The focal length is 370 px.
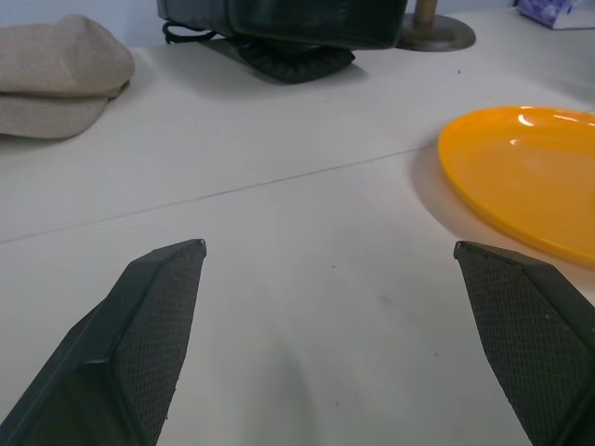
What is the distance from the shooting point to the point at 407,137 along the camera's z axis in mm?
324

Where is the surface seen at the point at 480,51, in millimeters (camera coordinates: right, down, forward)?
(250, -239, 501)

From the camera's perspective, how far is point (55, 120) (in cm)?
32.2

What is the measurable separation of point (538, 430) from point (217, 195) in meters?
0.227

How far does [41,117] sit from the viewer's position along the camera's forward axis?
0.316 meters

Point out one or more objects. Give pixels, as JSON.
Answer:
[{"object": "plate", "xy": [520, 177]}]

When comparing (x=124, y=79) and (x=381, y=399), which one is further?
(x=124, y=79)

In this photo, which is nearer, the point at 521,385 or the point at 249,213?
the point at 521,385

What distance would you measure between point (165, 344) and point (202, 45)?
0.529 m

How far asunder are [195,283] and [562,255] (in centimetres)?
20.0

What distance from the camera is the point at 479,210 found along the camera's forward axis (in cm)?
22.6

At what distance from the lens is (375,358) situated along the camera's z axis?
0.163 metres

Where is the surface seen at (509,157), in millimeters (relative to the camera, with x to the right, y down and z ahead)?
(167, -53, 289)

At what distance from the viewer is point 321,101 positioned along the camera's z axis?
38.2 cm

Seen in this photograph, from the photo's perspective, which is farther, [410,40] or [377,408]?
[410,40]

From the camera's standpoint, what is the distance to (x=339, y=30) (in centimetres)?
34.6

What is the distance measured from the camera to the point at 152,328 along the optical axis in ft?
0.224

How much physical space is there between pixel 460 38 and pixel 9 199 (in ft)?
1.845
